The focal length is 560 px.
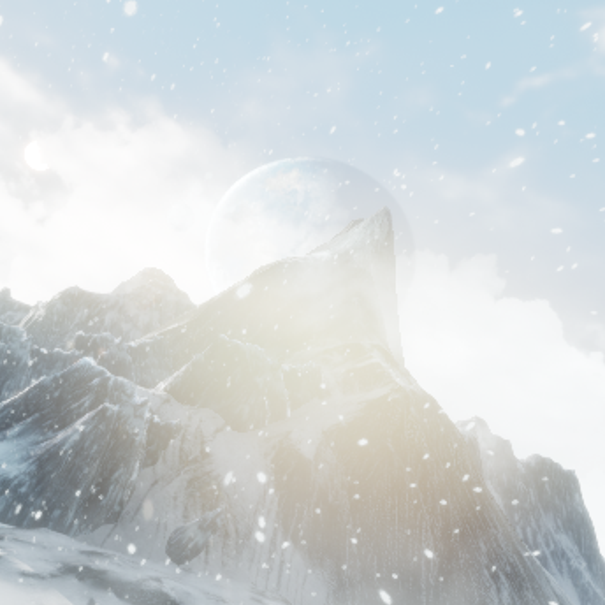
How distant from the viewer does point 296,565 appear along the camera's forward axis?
20200 mm

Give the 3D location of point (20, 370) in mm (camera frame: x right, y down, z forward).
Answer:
(-16641, 4131, 31128)

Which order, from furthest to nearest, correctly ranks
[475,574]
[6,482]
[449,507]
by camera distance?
1. [449,507]
2. [475,574]
3. [6,482]

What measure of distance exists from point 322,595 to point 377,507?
15.9 ft

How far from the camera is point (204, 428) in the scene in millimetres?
25074

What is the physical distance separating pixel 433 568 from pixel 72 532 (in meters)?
13.4

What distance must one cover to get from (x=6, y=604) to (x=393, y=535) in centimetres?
1606

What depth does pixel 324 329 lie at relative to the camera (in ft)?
141

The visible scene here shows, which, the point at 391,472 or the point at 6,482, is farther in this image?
the point at 391,472

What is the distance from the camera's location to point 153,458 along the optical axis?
2237 centimetres

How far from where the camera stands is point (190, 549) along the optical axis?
18627mm

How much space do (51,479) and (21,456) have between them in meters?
1.59

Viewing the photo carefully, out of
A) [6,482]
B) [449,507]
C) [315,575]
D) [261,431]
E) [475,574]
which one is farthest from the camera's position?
[261,431]

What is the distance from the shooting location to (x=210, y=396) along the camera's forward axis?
2769 centimetres

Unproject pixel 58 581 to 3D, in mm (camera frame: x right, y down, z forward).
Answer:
(-5378, 6173, 11868)

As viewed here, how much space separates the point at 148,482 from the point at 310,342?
2075 centimetres

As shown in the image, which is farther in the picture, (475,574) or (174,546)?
(475,574)

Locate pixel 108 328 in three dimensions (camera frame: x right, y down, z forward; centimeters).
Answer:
(-2777, 395, 7674)

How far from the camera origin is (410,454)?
2608 centimetres

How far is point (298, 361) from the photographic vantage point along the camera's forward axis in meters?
36.2

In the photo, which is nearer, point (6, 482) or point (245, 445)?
point (6, 482)

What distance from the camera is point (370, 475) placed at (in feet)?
80.8

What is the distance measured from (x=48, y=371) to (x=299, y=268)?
1008 inches
